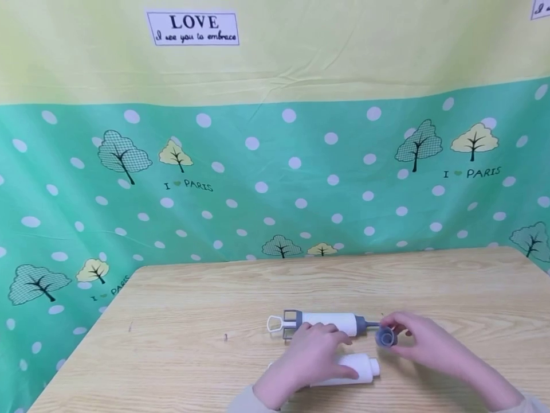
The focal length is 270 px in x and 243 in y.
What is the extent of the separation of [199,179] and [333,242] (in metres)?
0.36

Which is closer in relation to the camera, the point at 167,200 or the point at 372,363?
the point at 372,363

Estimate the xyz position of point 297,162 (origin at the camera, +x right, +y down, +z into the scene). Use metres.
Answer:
(0.047, -0.101, 0.547)

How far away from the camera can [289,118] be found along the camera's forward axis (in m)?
0.51

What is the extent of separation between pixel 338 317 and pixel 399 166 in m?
0.36

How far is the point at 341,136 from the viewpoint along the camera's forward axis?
520 millimetres

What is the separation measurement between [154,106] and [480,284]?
0.78 m

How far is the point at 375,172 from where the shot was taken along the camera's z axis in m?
0.57

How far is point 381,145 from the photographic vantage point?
1.732 ft

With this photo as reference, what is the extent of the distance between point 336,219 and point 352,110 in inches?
10.35

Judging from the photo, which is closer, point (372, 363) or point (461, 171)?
point (372, 363)

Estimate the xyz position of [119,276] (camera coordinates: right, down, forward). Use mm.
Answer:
(-408, 201, 721)

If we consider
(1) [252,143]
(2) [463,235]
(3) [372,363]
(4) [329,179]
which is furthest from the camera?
(2) [463,235]

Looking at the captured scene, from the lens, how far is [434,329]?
14.52 inches

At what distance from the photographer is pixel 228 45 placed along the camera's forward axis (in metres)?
0.44

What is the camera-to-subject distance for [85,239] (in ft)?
2.07

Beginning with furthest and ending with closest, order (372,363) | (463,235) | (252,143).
(463,235)
(252,143)
(372,363)

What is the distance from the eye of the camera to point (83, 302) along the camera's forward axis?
671 millimetres

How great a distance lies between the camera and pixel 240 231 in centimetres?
66.5

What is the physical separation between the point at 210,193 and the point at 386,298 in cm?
45.6

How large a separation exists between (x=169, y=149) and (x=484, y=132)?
63.2 centimetres

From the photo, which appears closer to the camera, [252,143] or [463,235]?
[252,143]

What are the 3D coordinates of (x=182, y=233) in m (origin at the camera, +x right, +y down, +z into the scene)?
(-0.229, 0.072, 0.672)
